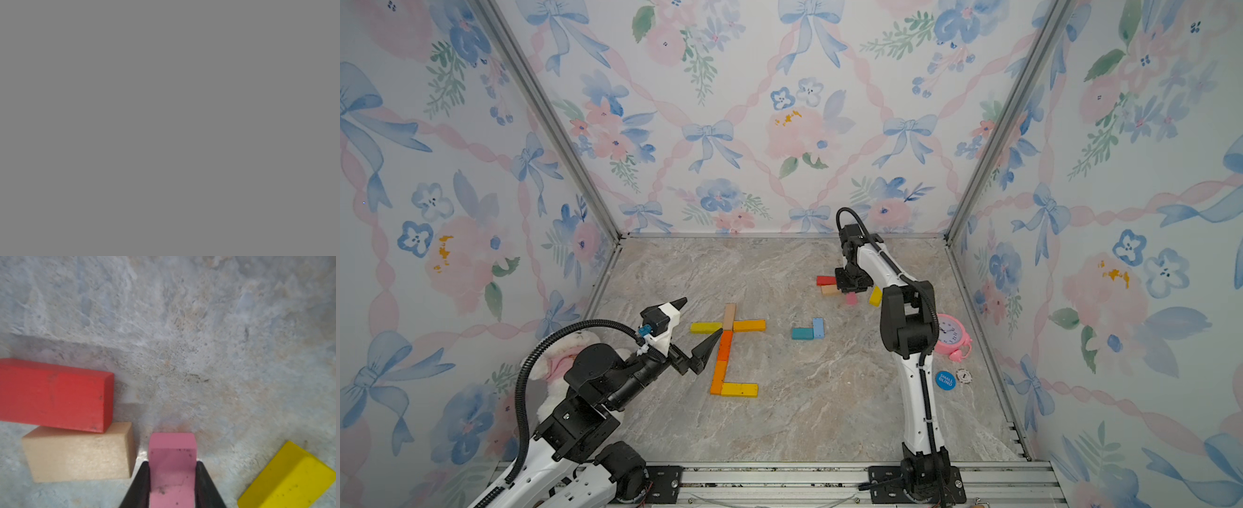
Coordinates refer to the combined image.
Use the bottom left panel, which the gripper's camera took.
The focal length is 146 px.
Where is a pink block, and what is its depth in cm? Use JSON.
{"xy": [171, 472], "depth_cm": 8.8}
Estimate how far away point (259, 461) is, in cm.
10.9
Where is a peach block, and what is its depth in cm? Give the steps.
Position in the image: (78, 454)
Edge pixels: (78, 430), (81, 480)
Size in pixels = √((81 - 78)² + (480 - 430)²) = 50 px
Actual size ≈ 3.1 cm
Depth = focal length × actual size / size in pixels = 146 × 3.1 / 50 = 9.1 cm
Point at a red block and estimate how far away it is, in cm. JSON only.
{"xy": [47, 393], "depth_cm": 7.8}
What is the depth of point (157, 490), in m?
0.089
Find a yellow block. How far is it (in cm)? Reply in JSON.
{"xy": [288, 481], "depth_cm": 9.4}
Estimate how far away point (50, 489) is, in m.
0.110
